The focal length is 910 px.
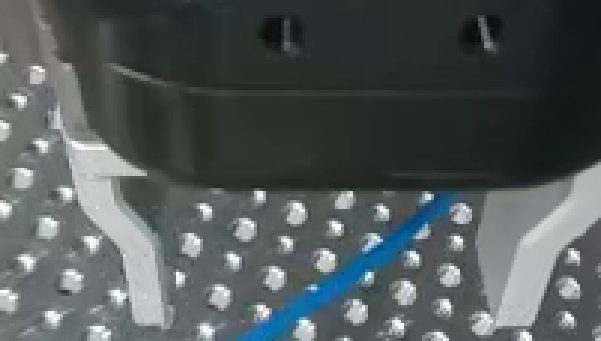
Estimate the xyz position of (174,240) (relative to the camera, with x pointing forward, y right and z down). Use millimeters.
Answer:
(283, -39, 22)

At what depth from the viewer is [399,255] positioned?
0.30 m

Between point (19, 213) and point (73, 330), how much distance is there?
0.141ft

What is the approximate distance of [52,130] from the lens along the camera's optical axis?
0.971ft

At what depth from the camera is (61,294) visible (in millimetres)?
260

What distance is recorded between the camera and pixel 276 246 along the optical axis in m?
0.29

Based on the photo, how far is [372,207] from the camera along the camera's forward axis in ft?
1.03

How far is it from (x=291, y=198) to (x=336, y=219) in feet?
0.06

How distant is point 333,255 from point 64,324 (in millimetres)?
91

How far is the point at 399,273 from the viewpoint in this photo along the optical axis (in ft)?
0.98

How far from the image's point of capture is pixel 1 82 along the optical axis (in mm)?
302

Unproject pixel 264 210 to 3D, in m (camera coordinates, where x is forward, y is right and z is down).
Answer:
(0.300, -0.012, 0.013)

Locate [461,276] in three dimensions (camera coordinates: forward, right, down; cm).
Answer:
(30.7, 5.5, 3.6)

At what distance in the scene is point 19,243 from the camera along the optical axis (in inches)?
10.47

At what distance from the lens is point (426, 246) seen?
0.31m
